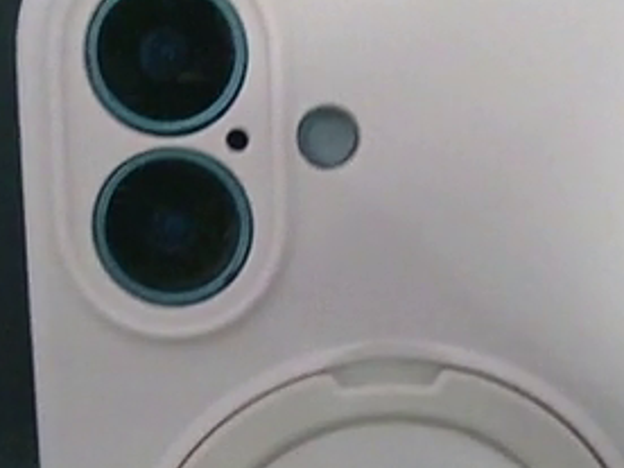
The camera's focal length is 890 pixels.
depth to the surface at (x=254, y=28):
0.089 m
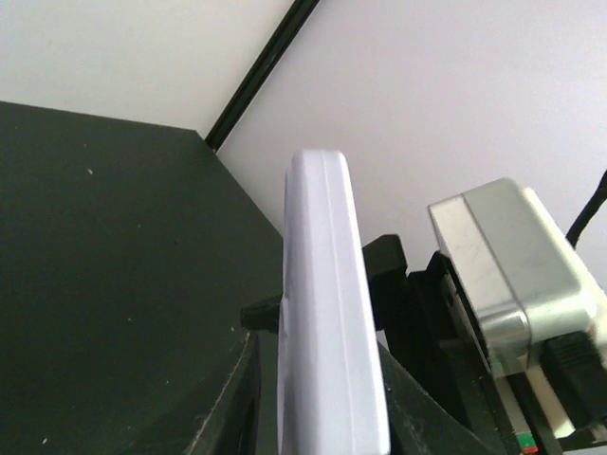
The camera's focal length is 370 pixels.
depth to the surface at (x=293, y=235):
0.073 m
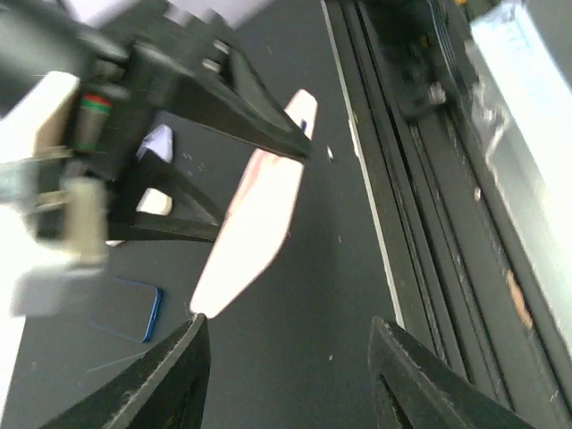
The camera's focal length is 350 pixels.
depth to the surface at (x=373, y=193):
0.331 m
